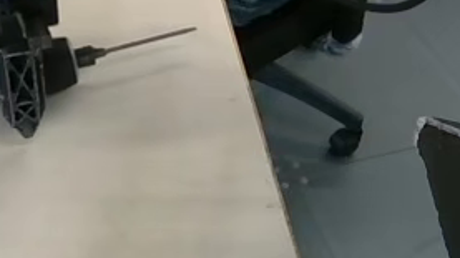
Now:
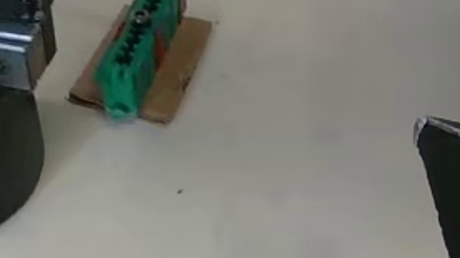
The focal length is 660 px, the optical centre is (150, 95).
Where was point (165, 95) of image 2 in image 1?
out of view
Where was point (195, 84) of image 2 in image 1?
out of view
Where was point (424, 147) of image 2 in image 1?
on the gripper
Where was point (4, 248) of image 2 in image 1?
out of view
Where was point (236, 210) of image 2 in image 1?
out of view
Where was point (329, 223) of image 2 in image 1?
out of view
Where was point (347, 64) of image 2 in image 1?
out of view
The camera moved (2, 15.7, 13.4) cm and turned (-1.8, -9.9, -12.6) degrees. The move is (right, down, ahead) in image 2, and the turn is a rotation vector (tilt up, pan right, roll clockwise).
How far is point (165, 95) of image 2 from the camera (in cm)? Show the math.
Match in image 1: out of view, so can't triangulate
Depth ≈ 17.4 cm
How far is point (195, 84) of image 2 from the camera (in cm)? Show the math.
Match in image 1: out of view, so can't triangulate
Depth ≈ 17.9 cm
